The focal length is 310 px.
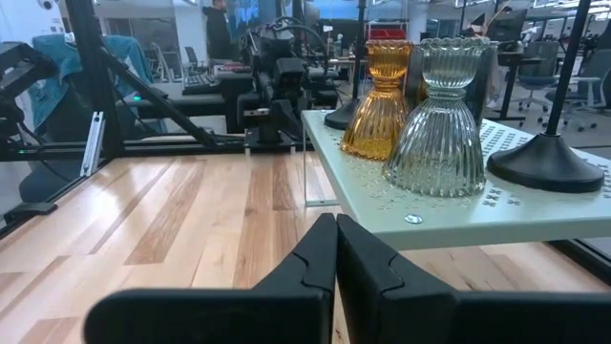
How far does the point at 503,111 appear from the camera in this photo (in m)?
4.57

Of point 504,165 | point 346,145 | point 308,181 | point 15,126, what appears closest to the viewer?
point 504,165

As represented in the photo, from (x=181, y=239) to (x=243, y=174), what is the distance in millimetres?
234

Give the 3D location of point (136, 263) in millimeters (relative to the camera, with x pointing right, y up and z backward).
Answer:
(-203, -107, -368)

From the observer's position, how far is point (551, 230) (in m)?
0.16

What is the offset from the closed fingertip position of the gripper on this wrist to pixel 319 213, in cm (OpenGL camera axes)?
(1.0, -4.3, -36.9)

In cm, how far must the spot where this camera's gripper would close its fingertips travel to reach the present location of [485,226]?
9.6

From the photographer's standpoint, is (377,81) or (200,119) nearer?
(377,81)

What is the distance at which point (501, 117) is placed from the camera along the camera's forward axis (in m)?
4.57

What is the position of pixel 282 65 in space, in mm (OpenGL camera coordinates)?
(-42, 188, -539)

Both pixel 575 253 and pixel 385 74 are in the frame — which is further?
pixel 575 253

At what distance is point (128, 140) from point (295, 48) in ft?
1.57

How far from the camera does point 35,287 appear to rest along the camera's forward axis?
13.04 inches

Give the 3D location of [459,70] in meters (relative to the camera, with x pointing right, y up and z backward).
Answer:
(0.093, 0.063, -0.187)

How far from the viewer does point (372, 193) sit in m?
0.20

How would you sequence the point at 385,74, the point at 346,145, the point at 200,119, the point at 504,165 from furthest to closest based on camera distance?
the point at 200,119, the point at 346,145, the point at 385,74, the point at 504,165

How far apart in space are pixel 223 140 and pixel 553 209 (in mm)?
694

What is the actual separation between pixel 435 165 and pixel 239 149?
0.61 meters

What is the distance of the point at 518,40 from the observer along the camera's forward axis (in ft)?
14.22

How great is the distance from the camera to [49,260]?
37.2 cm

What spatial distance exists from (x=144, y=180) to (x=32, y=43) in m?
1.47

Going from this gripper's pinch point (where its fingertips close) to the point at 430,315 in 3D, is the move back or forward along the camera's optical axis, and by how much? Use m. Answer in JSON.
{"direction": "back", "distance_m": 0.069}

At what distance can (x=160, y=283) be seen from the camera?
33.6 centimetres

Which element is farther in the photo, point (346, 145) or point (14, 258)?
point (14, 258)

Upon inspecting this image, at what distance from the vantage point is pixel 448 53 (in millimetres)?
187

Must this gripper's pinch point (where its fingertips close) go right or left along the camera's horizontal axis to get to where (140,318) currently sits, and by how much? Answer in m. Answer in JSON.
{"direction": "left", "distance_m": 0.029}

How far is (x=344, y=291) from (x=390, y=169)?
13.9cm
